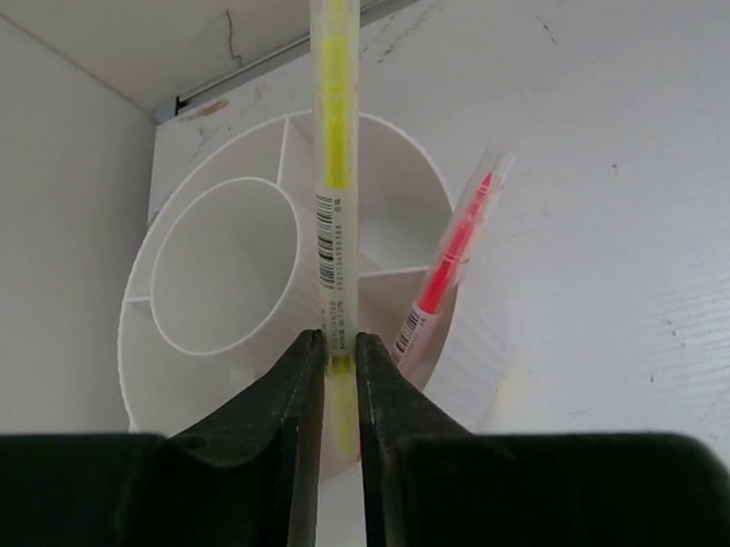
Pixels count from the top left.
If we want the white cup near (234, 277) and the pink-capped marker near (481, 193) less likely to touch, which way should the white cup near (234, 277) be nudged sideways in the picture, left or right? Left
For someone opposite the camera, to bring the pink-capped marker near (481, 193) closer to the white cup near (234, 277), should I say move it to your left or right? Right
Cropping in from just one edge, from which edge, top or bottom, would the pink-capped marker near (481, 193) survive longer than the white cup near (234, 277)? Bottom
